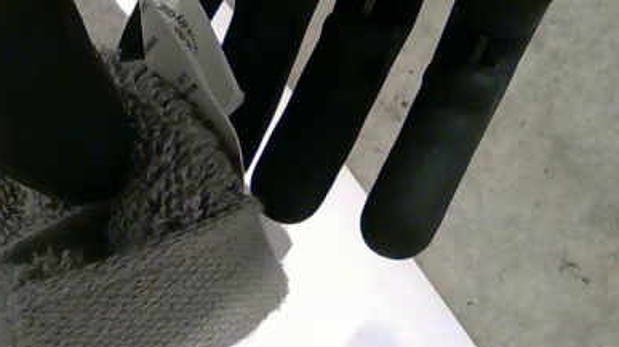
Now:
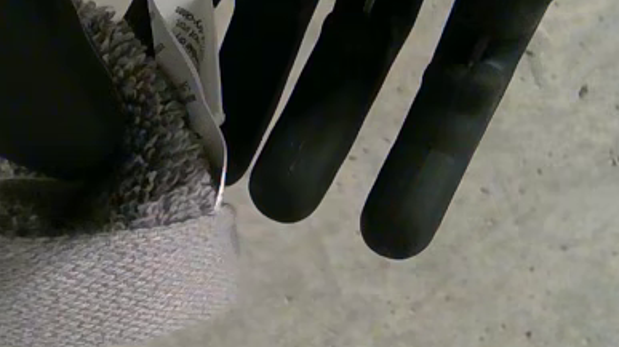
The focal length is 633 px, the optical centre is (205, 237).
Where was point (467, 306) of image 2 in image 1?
out of view
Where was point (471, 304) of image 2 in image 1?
out of view
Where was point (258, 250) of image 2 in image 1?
out of view
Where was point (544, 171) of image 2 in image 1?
out of view
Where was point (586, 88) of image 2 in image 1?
out of view
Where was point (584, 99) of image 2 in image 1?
out of view
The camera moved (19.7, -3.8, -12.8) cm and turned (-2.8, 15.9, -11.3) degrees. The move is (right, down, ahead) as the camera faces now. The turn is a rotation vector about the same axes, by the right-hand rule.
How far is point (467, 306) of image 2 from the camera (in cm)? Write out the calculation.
Same point in image 1: out of view, so can't triangulate
Depth ≈ 65.8 cm
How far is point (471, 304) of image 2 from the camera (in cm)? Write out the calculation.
Same point in image 1: out of view, so can't triangulate
Depth ≈ 65.7 cm
